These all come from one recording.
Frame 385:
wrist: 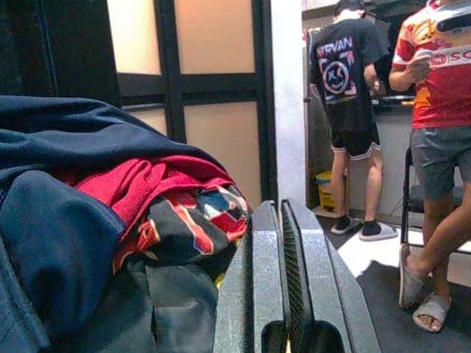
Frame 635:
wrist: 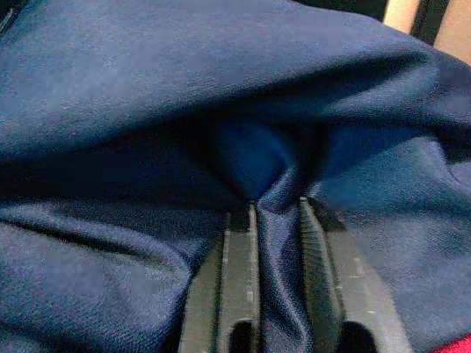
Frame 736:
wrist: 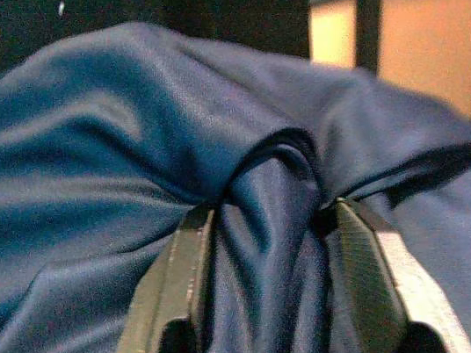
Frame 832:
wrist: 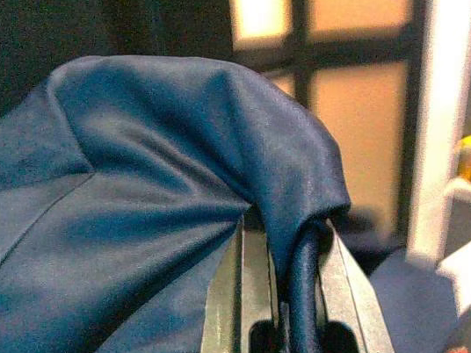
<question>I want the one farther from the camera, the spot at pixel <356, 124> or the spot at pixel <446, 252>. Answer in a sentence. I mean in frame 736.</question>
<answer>Of the spot at pixel <356, 124> and the spot at pixel <446, 252>, the one with the larger depth is the spot at pixel <356, 124>.</answer>
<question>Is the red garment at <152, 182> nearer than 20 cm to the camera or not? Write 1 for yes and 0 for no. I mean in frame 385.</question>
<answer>0</answer>
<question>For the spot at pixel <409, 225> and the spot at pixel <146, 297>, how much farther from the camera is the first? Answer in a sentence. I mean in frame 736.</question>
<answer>The spot at pixel <409, 225> sits deeper in the scene than the spot at pixel <146, 297>, by 2.7 cm.</answer>
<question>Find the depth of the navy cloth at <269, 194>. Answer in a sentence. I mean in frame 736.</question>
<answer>The depth of the navy cloth at <269, 194> is 9.3 cm.</answer>
